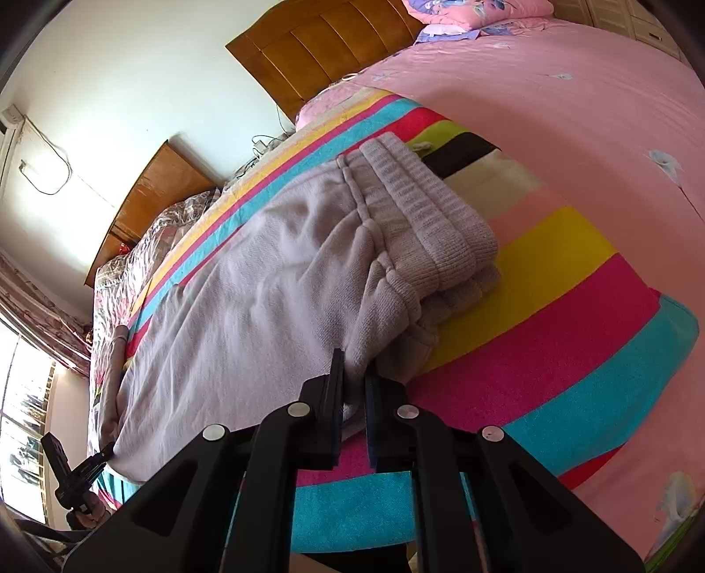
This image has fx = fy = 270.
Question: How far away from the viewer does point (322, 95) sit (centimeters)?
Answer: It's 100.3cm away.

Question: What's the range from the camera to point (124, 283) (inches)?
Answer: Around 51.6in.

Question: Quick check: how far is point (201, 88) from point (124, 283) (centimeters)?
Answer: 130.4cm

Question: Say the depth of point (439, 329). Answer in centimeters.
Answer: Around 13.3cm.

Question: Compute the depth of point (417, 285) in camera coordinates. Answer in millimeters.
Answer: I'd say 114mm.

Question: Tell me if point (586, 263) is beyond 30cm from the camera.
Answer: no

